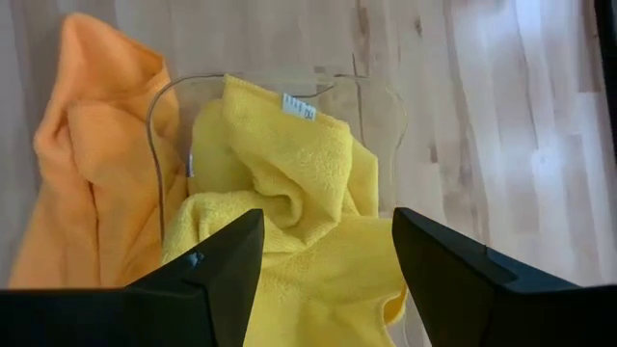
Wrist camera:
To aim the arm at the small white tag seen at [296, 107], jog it 0.7 in left and 0.9 in up.
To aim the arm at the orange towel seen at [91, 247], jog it 7.1 in left and 3.4 in down.
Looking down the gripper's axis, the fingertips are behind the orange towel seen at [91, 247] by 4.4 in.
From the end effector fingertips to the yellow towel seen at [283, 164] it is 3.9 in.
